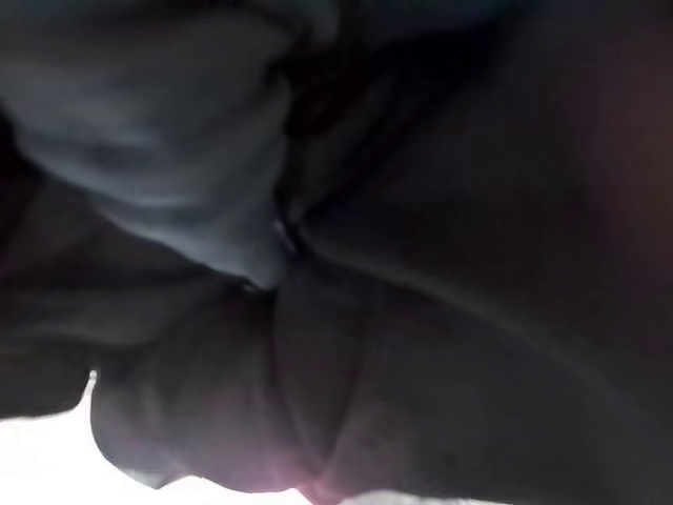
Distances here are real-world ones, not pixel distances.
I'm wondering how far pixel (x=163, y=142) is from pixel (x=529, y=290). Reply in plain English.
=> Around 6.7 centimeters, point to point.
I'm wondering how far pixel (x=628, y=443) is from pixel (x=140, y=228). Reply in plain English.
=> Around 9.4 centimeters, point to point.
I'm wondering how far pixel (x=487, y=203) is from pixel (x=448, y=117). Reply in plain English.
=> Around 2.0 centimeters, point to point.
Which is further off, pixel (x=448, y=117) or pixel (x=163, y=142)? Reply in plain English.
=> Pixel (x=448, y=117) is the more distant one.
